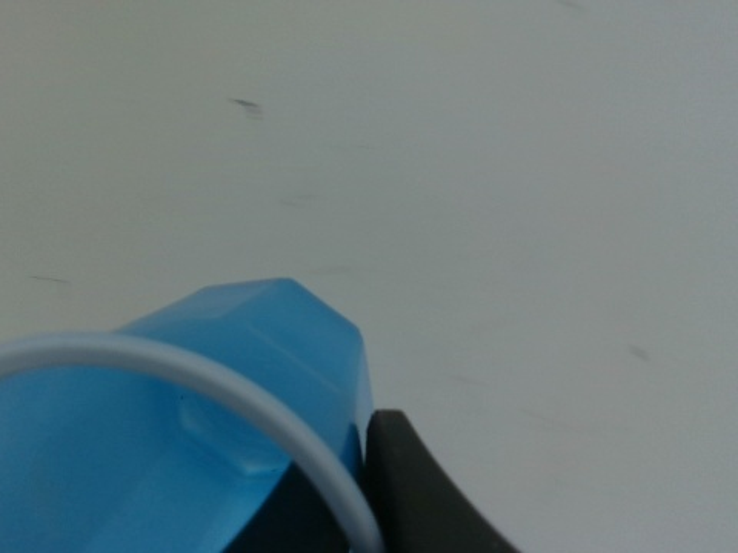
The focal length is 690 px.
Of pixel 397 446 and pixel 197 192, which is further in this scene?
pixel 197 192

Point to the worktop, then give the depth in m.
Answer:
(566, 200), 0.283 m

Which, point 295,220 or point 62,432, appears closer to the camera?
point 62,432

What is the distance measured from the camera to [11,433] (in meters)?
0.153

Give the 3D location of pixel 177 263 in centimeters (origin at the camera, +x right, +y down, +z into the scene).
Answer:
(-7.6, -0.5, 27.2)

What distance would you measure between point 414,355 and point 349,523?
19.9 centimetres

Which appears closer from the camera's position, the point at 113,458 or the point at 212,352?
the point at 113,458

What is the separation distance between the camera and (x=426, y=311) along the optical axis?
288 mm

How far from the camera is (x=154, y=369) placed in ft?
0.507

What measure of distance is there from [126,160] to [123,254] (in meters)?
0.037

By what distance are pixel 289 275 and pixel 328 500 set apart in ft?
0.632

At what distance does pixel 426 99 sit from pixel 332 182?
0.165 feet

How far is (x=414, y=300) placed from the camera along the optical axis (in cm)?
28.8

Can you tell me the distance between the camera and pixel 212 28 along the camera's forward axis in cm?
26.8

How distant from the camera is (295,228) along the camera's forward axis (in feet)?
0.919

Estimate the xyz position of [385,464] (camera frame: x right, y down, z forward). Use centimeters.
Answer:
(0.2, 2.6, 9.8)

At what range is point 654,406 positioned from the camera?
28.1 cm

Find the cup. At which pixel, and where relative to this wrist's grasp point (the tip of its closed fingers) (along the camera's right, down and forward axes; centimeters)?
[136, 446], offset (-4.8, 0.5, 2.8)

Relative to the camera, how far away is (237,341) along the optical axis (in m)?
0.220
